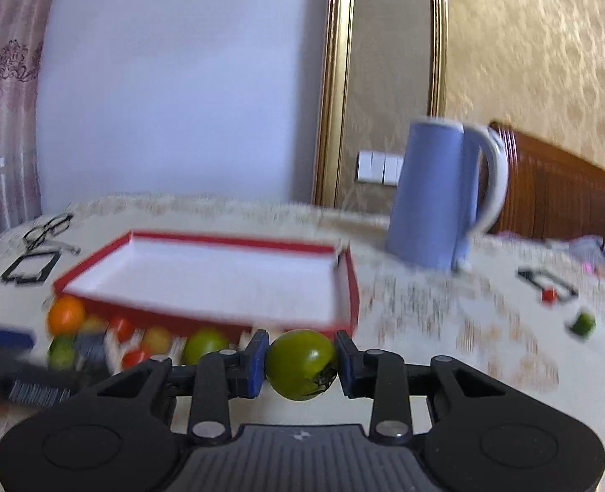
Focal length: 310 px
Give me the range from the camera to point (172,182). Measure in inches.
That's 40.9 in.
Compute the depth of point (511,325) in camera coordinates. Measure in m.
0.310 m from the camera.
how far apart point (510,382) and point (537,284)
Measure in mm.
I'd say 297 mm.
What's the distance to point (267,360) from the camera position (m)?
0.119 m, roughly.
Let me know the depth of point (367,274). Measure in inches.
It's 16.7 in away.
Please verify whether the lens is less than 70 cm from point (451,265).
yes
